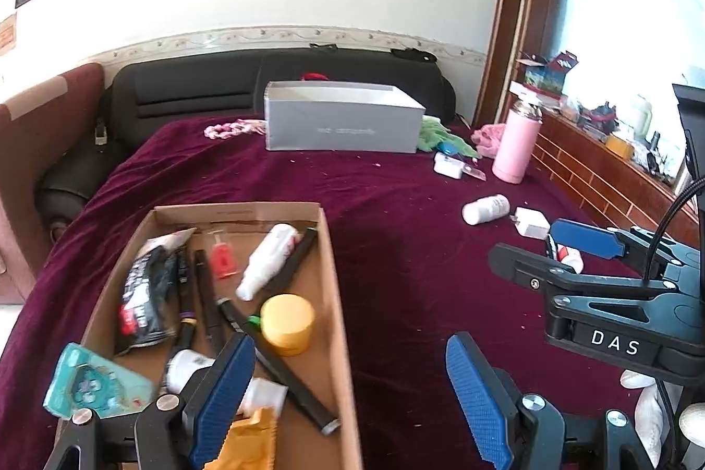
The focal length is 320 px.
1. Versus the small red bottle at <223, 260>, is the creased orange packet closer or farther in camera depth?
Closer
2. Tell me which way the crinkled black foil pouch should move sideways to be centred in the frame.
Right
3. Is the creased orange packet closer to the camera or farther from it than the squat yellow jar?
Closer
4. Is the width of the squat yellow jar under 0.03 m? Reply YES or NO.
NO
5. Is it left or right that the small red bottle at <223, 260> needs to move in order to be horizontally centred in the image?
Right
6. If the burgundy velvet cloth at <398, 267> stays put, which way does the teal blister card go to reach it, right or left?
Right
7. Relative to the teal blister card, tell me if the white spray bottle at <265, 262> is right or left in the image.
Right
